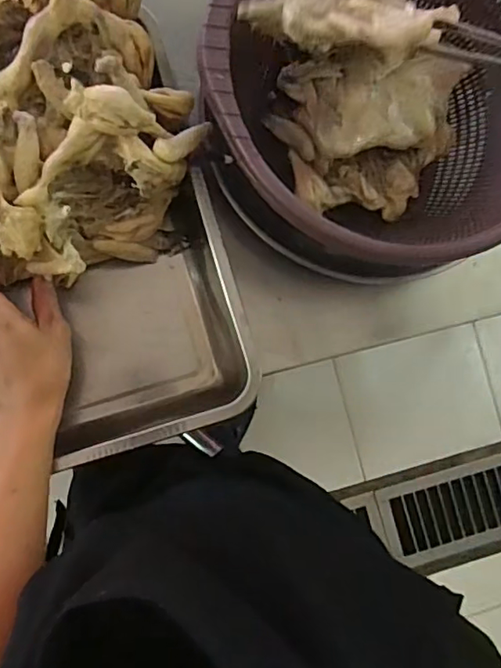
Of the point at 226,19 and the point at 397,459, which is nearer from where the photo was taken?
the point at 226,19

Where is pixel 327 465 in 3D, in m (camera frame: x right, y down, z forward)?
(0.192, 0.336, 1.448)

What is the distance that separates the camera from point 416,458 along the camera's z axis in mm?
1513

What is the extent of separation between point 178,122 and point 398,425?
1.19m

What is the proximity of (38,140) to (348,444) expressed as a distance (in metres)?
1.20

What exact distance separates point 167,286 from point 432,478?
3.897ft

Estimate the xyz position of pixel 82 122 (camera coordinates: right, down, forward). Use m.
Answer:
(-0.128, -0.160, 0.417)

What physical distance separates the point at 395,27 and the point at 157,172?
0.20 meters

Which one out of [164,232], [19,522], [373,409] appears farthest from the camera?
[373,409]

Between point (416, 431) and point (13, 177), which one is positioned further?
point (416, 431)

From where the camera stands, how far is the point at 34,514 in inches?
16.13

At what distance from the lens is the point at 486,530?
5.041ft

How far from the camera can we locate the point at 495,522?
1.54 m

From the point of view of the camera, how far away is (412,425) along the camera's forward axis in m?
1.52

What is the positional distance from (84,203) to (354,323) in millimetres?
297

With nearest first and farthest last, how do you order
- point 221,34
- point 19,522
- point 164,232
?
point 19,522 < point 221,34 < point 164,232

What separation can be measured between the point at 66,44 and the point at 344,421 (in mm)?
1187

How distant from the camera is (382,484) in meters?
1.48

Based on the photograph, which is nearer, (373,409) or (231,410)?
(231,410)

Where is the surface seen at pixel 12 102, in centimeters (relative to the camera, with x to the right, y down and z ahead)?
(-19.3, -18.7, 43.8)

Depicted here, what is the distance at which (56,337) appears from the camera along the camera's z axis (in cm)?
44.8

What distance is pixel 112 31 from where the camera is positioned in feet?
1.53

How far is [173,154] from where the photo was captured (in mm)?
453
